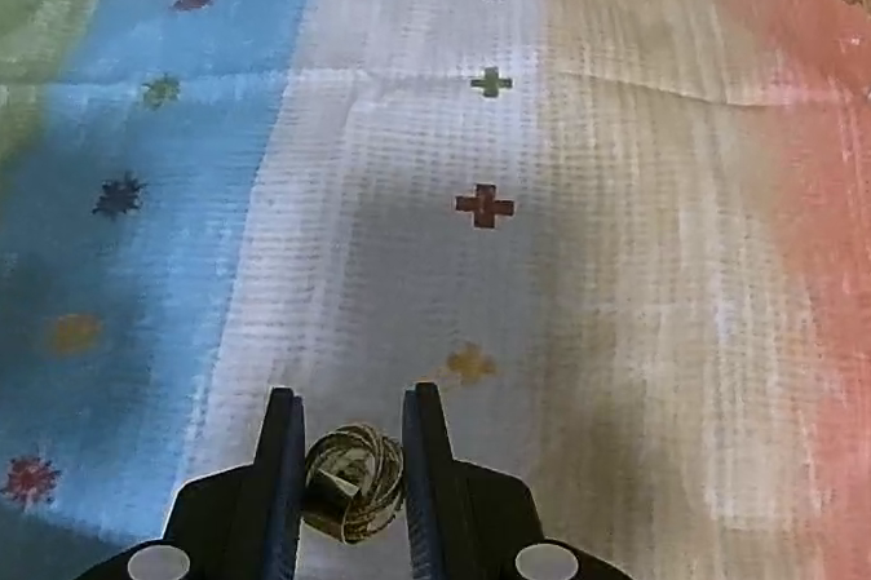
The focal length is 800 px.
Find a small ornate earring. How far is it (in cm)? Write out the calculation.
Position in the image: (353, 482)
Endpoints: (351, 543), (357, 425)
Span in the image = √((357 − 351)² + (543 − 425)²) = 118 px
Real span ≈ 2.0 cm
Depth = focal length × real span / span in the image = 800 × 2.0 / 118 = 13.6 cm
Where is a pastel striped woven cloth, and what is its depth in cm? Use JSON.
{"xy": [626, 56], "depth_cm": 31.2}
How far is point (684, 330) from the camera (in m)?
0.24
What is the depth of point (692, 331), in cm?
24.4
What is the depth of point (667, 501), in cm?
21.5
